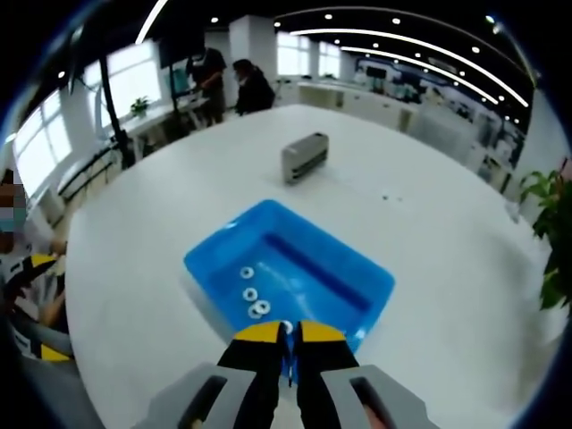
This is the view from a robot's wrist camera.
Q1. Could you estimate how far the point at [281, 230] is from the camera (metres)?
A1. About 0.231 m from the camera.

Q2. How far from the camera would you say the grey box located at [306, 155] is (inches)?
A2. About 12.3 in.

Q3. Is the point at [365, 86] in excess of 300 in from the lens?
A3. no

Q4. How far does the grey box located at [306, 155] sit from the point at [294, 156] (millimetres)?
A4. Best guess: 30 mm.

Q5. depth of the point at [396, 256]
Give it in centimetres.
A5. Estimated at 23.0 cm.

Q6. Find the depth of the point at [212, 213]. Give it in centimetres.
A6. It's about 28.7 cm away.

